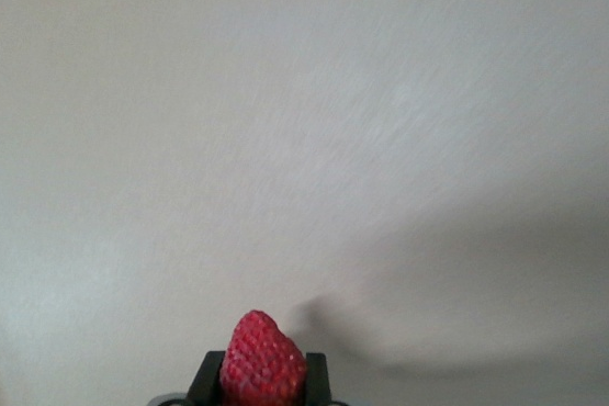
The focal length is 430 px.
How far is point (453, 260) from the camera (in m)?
0.153
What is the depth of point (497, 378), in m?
0.152
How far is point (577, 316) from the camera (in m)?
0.140
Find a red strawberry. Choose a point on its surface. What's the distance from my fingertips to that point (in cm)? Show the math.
Where the fingertips would meet: at (267, 377), depth: about 16.4 cm
Red strawberry: at (262, 370), depth: about 13.2 cm
Forward = object depth - fingertip depth = 13.2 - 16.4 = -3.2 cm
Right of the fingertips: about 0.1 cm
Down from the fingertips: about -1.4 cm
Distance = sqrt(forward^2 + right^2 + down^2) = sqrt((-3.2)^2 + 0.1^2 + (-1.4)^2) = 3.5 cm
